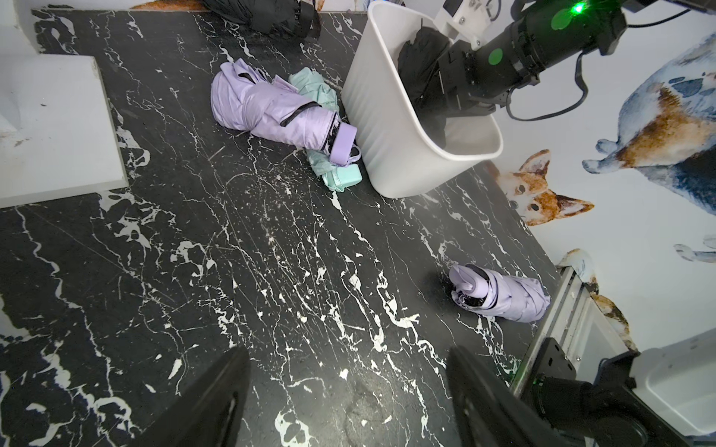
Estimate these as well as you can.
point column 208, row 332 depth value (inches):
9.6
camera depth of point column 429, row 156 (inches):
11.7
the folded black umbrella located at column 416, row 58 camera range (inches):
13.3
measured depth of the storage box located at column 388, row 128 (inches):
12.8
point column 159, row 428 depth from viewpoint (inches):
2.3
